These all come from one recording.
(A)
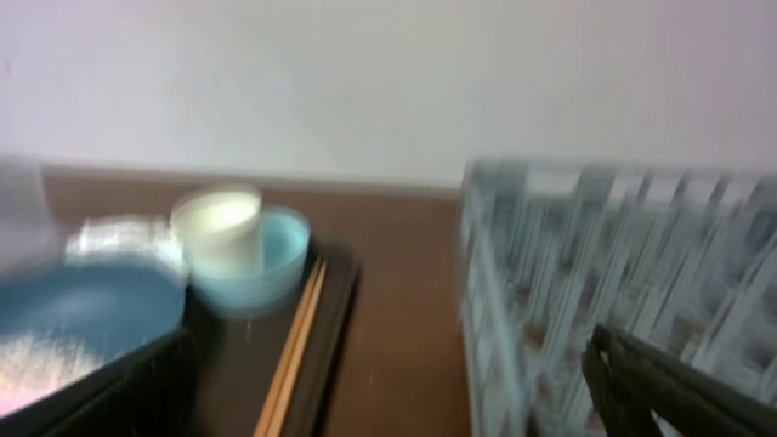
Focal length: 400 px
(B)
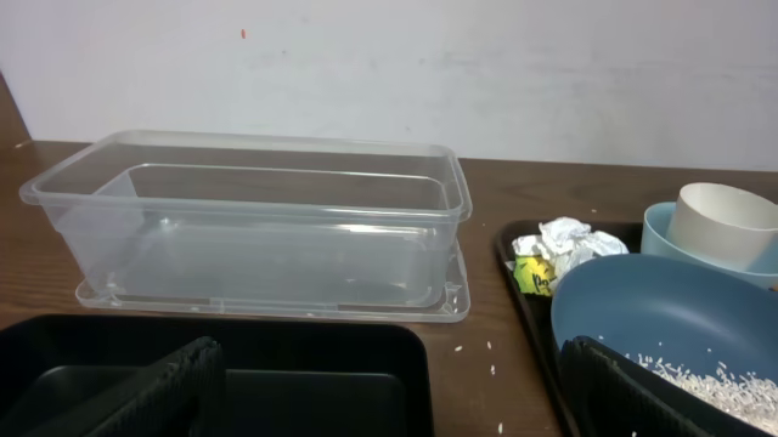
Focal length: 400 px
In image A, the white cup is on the left.
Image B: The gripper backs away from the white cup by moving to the left.
